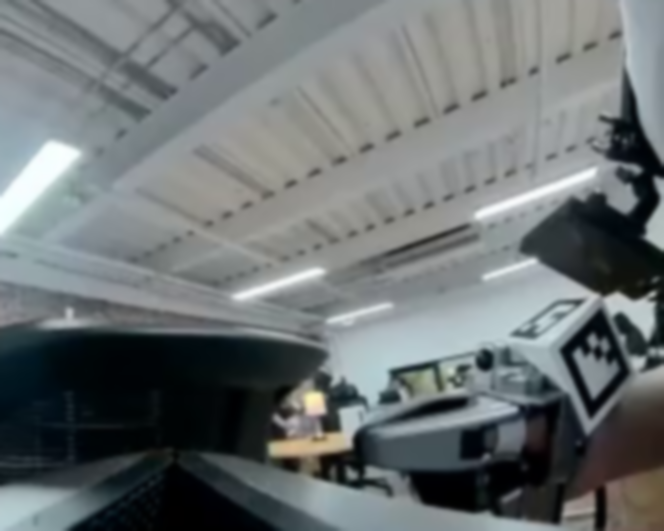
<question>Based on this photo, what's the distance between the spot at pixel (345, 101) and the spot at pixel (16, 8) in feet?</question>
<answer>In the real scene, the spot at pixel (345, 101) and the spot at pixel (16, 8) are separated by 7 feet, point to point.</answer>
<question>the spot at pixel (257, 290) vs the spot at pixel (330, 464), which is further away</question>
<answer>Ranking the spot at pixel (257, 290) and the spot at pixel (330, 464) by depth, the farther comes out as the spot at pixel (257, 290).</answer>
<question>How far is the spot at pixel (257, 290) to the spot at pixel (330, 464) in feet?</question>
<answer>The spot at pixel (257, 290) and the spot at pixel (330, 464) are 8 feet apart.</answer>
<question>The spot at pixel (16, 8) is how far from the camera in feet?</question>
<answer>The distance from the camera to the spot at pixel (16, 8) is 4 feet.</answer>
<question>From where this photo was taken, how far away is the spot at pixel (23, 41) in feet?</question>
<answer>From the lens, the spot at pixel (23, 41) is about 5 feet away.</answer>
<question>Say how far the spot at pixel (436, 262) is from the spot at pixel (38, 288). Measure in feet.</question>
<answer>The spot at pixel (38, 288) lies at a distance from the spot at pixel (436, 262) of about 15 feet.</answer>
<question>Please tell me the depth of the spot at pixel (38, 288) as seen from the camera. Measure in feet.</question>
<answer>Relative to the camera, the spot at pixel (38, 288) sits at a depth of 10 feet.</answer>
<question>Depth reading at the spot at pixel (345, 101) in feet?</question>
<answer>The spot at pixel (345, 101) lies at roughly 9 feet from the camera.</answer>
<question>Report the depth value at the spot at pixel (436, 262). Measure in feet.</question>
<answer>The distance between the lens and the spot at pixel (436, 262) is 16 feet.</answer>
